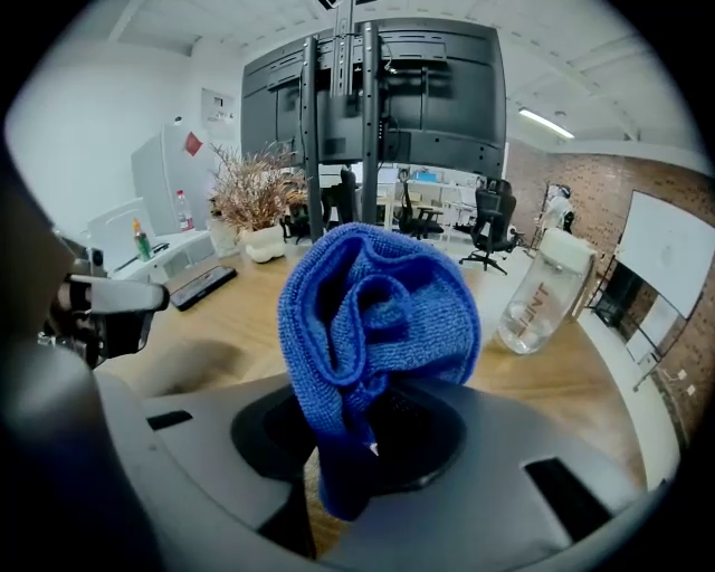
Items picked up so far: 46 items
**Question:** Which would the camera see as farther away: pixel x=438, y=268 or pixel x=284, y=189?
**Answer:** Pixel x=284, y=189

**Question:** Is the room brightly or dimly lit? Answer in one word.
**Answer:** Brightly

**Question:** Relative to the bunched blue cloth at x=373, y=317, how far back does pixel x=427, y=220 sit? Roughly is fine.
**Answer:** 1868 millimetres

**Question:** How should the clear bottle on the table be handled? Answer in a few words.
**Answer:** Grip it gently, keep it upright

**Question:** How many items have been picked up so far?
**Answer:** So far, 46 items have been picked up.

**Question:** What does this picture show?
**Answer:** A fisheye view from a gripper shows a bunched blue cloth held above a wooden table, with a clear bottle, a dried plant, a large screen seen from behind and office chairs beyond.

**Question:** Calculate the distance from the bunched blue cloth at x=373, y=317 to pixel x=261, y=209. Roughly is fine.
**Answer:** 366 millimetres

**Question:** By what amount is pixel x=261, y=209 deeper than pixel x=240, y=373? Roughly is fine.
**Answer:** 160 millimetres

